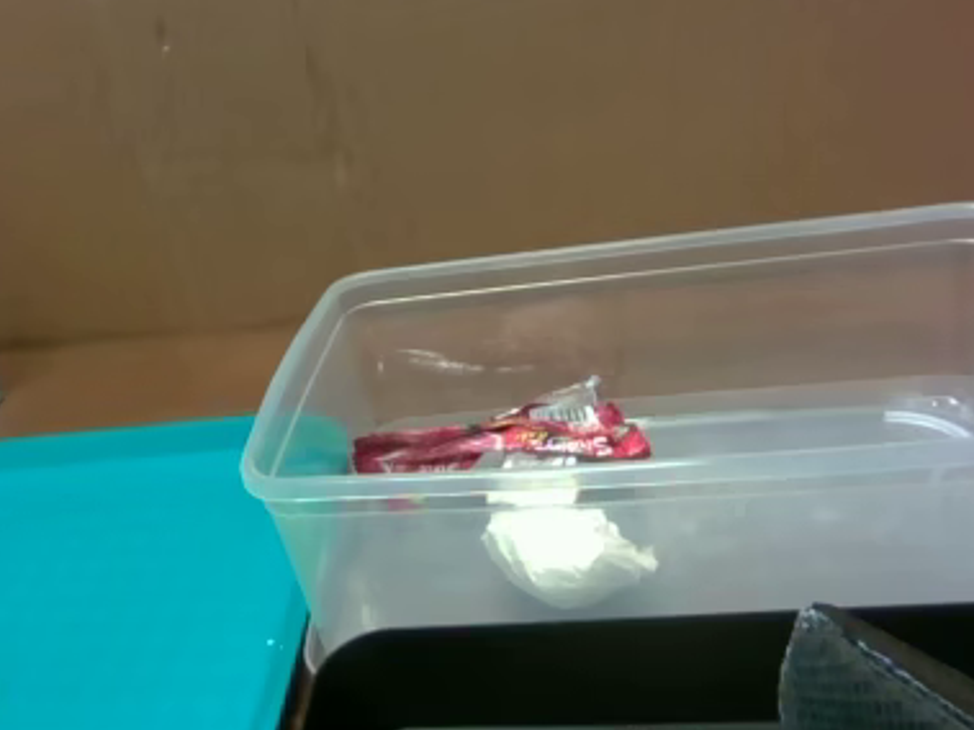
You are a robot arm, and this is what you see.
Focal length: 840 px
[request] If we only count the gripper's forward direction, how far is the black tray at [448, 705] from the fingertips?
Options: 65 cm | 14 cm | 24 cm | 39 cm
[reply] 14 cm
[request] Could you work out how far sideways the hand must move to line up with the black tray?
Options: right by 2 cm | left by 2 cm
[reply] right by 2 cm
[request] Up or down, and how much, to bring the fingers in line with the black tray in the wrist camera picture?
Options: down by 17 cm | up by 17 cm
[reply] down by 17 cm
